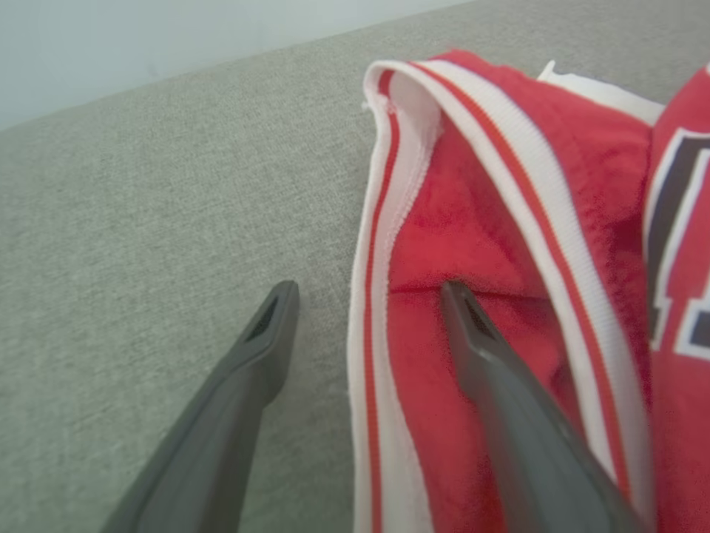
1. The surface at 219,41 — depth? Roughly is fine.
29 cm
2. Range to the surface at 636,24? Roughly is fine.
20 cm
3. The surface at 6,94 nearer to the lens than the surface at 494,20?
no
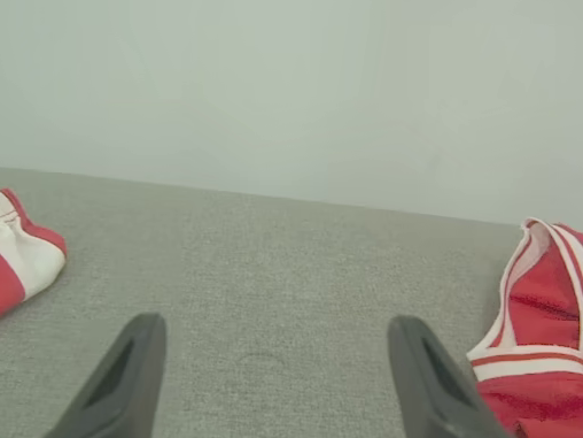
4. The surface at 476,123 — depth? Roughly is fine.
68 cm
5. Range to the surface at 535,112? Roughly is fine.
68 cm
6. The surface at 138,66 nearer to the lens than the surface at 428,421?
no
